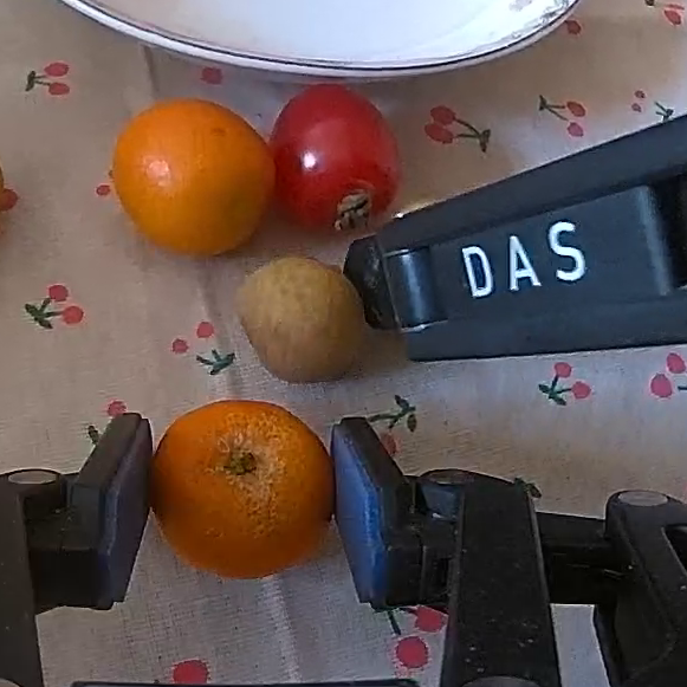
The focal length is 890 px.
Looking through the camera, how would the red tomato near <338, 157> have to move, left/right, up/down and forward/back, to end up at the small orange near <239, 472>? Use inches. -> left 0.8 inches, down 2.2 inches and back 2.1 inches
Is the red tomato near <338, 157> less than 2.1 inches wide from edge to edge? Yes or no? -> yes
